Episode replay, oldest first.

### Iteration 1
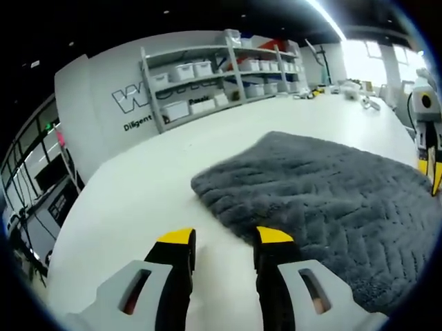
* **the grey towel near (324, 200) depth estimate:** 97 mm
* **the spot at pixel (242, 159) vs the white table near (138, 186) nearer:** The spot at pixel (242, 159)
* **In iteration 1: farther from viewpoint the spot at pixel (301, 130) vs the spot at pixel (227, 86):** The spot at pixel (227, 86)
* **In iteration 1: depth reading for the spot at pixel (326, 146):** 166 mm

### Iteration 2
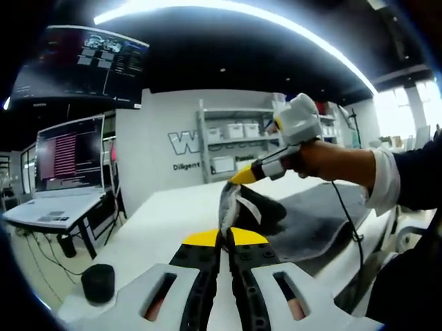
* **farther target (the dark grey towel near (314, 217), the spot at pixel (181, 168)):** The spot at pixel (181, 168)
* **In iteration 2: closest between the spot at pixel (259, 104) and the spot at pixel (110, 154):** The spot at pixel (110, 154)
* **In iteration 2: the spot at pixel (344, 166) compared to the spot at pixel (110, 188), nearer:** The spot at pixel (344, 166)

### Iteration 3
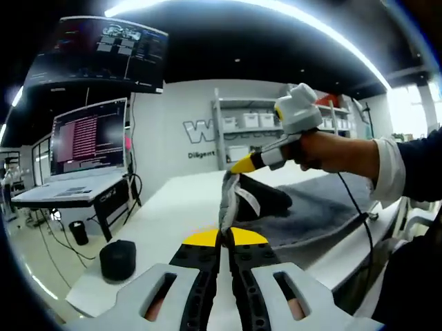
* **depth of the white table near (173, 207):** 435 mm
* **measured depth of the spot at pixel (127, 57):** 340 mm

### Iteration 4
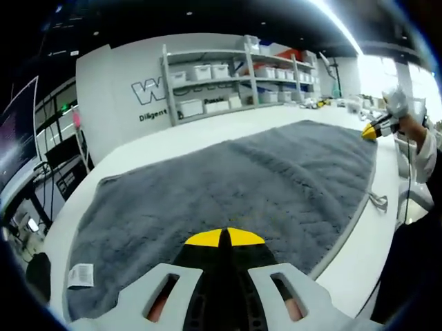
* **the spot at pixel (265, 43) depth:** 2879 mm
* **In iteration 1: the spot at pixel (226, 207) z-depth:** 146 mm
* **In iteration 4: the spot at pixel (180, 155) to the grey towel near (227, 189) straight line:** 217 mm
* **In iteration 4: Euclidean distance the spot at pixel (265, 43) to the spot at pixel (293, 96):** 1702 mm
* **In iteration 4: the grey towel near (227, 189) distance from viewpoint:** 184 mm
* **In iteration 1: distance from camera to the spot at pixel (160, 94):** 2241 mm
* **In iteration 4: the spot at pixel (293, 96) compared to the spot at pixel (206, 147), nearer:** The spot at pixel (206, 147)
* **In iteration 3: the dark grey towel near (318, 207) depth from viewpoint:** 283 mm
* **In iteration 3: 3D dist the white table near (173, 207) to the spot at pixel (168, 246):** 227 mm
